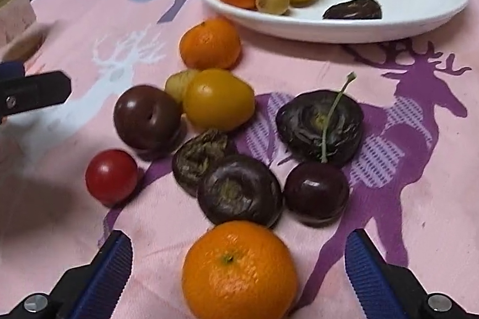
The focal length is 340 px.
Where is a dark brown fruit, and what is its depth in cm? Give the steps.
Position in the image: (238, 189)
Edge pixels: (198, 187), (281, 191)
Apparent size = √((281 - 198)² + (191 - 187)²) = 83 px
Actual size ≈ 3.7 cm
Depth = focal length × actual size / apparent size = 340 × 3.7 / 83 = 15.2 cm
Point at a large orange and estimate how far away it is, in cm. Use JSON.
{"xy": [238, 271], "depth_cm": 11.2}
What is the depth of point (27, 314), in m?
0.064
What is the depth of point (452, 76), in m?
0.196
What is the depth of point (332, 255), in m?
0.144
